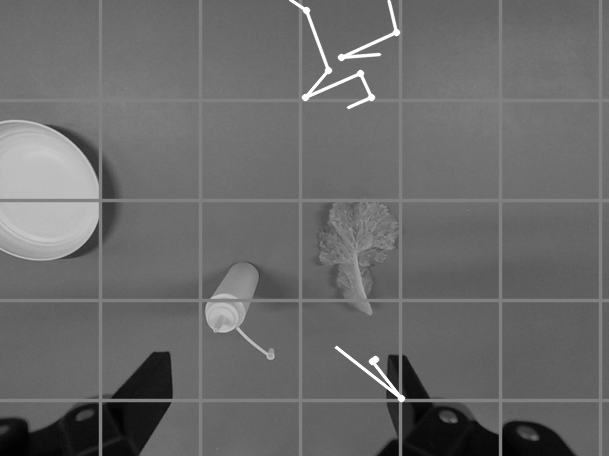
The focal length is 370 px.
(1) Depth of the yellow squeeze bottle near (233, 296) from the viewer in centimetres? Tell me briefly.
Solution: The distance from the camera to the yellow squeeze bottle near (233, 296) is 43.3 cm.
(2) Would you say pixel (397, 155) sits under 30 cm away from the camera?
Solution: Nope
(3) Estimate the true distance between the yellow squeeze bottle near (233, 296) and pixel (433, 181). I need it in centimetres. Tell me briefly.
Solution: A string stretched from the yellow squeeze bottle near (233, 296) to pixel (433, 181) would measure 32.7 cm.
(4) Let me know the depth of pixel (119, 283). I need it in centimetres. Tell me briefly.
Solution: The estimated depth of pixel (119, 283) from the camera is 57.1 cm.
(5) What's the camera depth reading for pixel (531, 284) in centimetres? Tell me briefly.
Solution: The distance between the lens and pixel (531, 284) is 57.4 cm.
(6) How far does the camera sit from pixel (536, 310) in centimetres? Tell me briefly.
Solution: The z-distance from the camera to pixel (536, 310) is 58.3 cm.
